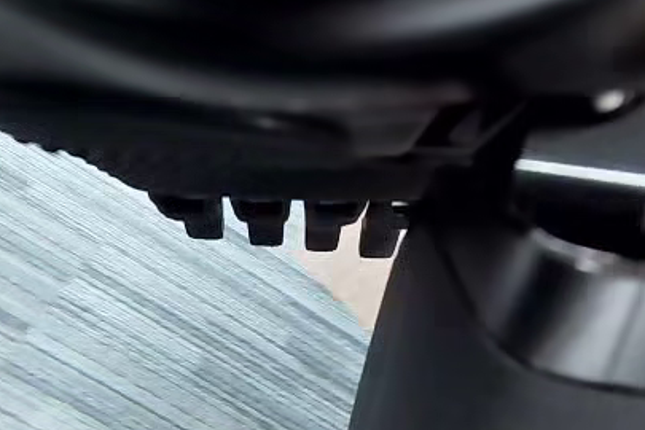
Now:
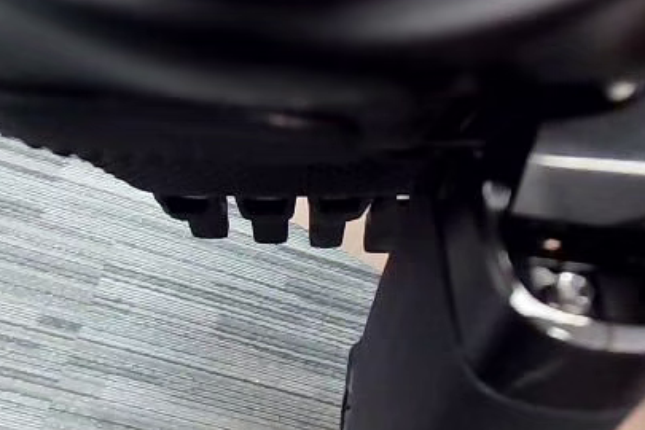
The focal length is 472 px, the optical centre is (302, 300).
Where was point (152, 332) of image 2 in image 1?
[116, 357]
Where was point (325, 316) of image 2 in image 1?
[323, 391]
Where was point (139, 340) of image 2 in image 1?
[98, 362]
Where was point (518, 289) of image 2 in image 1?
moved
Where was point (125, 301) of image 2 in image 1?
[94, 312]
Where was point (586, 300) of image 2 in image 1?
moved
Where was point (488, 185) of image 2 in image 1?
on the gripper
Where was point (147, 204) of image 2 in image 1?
[154, 209]
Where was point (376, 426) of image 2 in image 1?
on the gripper
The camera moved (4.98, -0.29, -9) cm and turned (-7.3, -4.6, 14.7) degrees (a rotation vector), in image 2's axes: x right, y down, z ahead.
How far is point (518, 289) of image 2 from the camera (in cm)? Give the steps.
In image 1: it moved, so can't triangulate
Depth ≈ 4.5 cm
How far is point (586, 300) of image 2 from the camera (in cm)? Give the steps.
In image 1: it moved, so can't triangulate
Depth ≈ 4.6 cm
